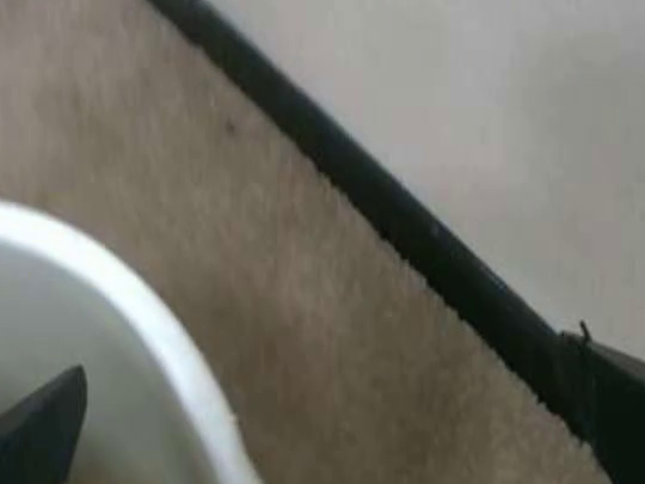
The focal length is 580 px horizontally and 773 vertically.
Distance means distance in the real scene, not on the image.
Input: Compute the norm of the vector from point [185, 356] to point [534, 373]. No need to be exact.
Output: 0.35 m
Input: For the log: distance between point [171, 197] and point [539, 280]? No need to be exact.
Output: 0.31 m
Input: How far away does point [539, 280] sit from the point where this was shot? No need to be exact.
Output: 0.43 m
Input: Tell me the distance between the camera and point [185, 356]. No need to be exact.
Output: 0.17 m
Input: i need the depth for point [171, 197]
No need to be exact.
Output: 0.52 m
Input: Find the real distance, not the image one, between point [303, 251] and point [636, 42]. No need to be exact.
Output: 0.28 m
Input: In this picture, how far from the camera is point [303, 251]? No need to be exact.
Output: 0.50 m
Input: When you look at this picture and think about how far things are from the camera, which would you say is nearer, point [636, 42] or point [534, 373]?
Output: Point [636, 42]
